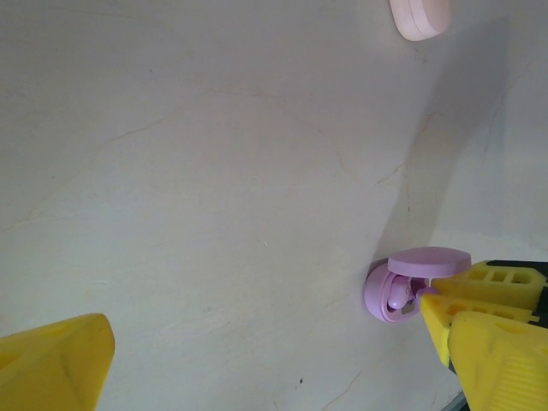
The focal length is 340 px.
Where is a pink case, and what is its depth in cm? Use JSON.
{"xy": [419, 17], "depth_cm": 21.7}
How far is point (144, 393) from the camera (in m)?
0.148
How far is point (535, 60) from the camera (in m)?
0.388
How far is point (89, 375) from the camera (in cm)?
8.4
